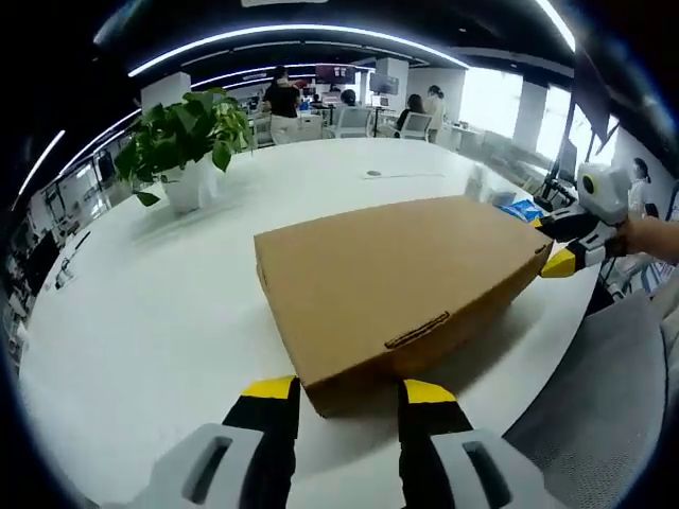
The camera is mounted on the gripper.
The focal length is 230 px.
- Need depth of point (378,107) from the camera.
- 109.6 in
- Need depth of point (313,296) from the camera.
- 4.7 in
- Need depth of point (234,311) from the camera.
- 9.6 in
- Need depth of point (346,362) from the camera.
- 3.6 in
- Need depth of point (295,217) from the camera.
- 15.5 in
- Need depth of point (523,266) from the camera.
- 5.6 in
